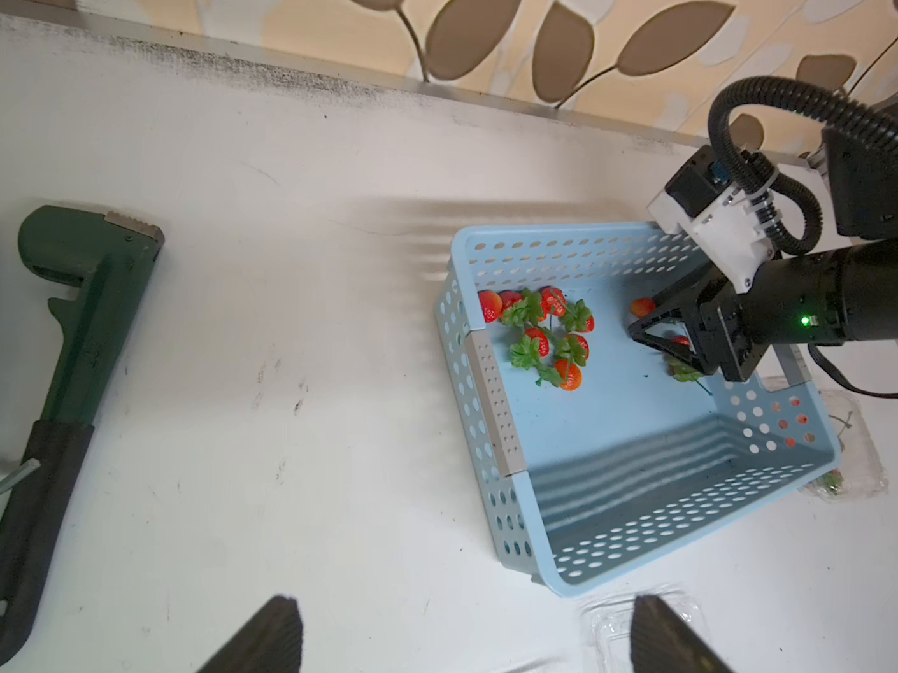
the green pipe wrench depth value ... 24.3 cm
fingertip-to-light blue perforated plastic basket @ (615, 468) distance ... 28.7 cm
left or right from the jaws to the green pipe wrench ... left
Image up/down needed from the gripper's centerline for the green pipe wrench ... up
